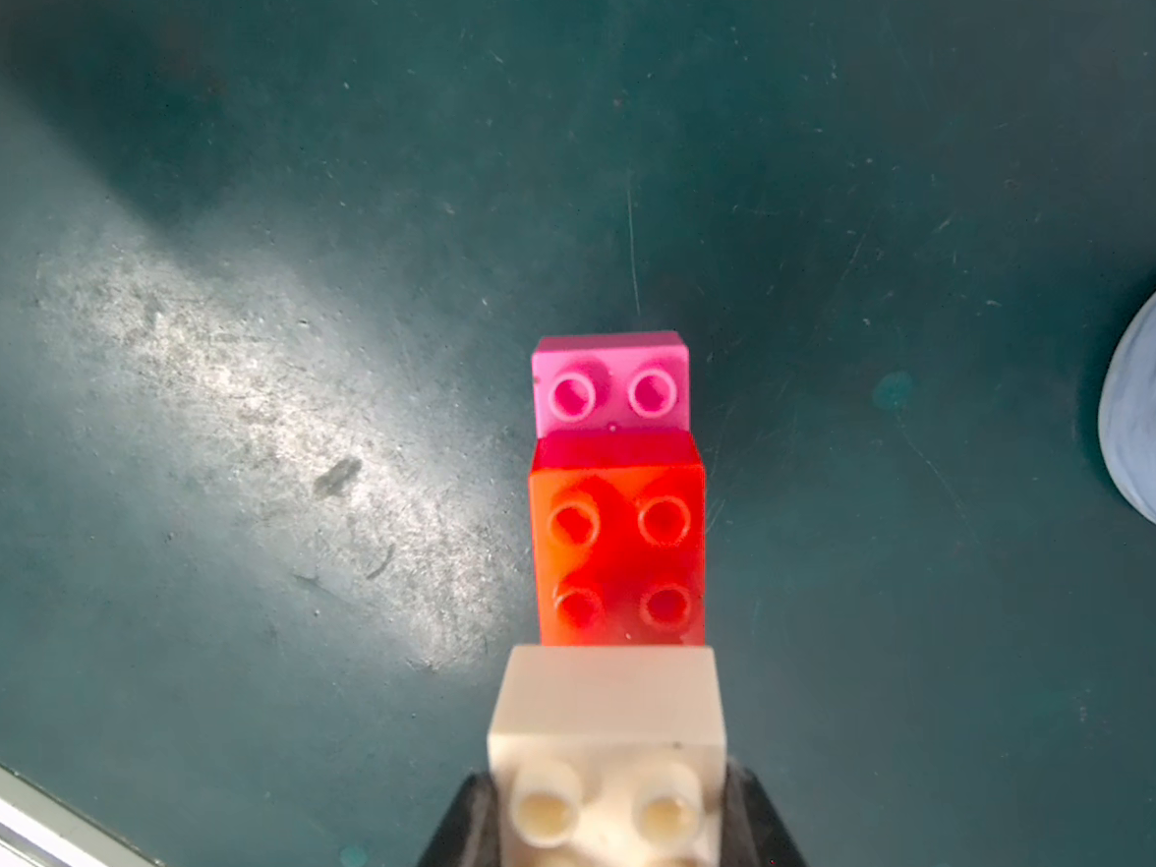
> How long is the pink brick, as best you can tell? Use mm.
About 32 mm.
> I'd like the distance from the camera to the pink brick. Use mm.
Maybe 135 mm.
